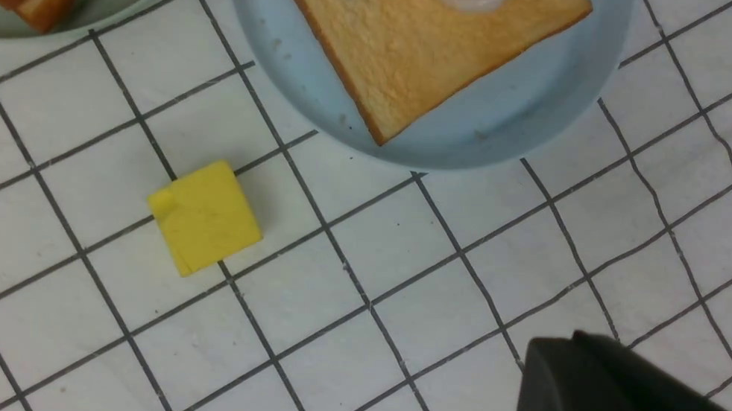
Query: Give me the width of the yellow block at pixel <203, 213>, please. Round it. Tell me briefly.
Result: About 3 cm, judging by the image.
